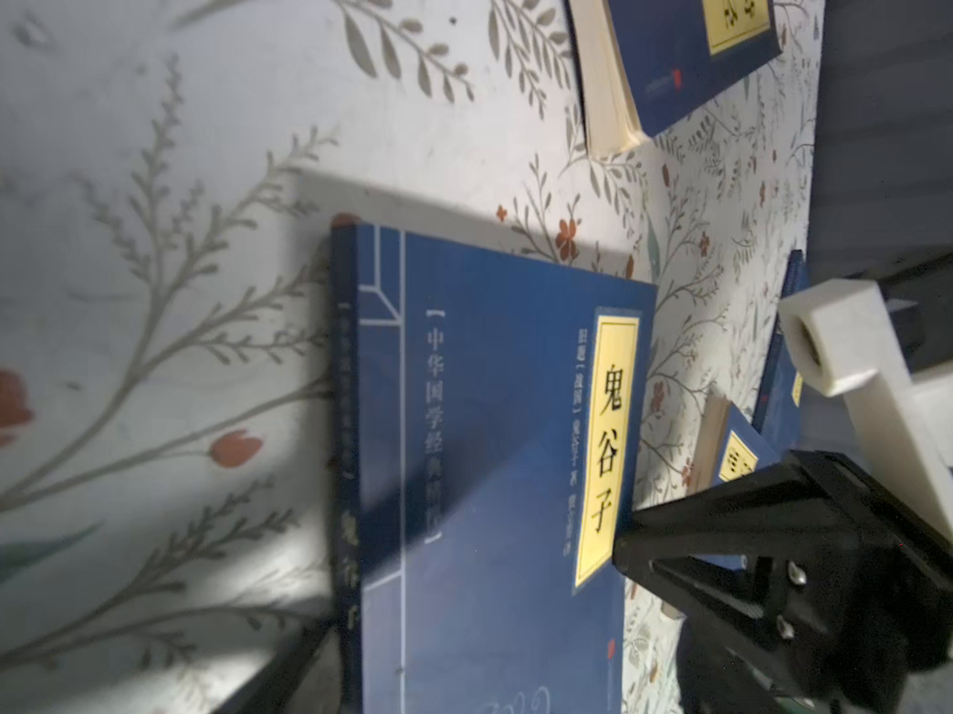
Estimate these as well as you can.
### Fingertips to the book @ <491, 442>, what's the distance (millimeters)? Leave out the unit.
41

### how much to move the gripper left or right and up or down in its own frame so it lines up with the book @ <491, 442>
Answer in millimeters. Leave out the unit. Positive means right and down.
-4, -28

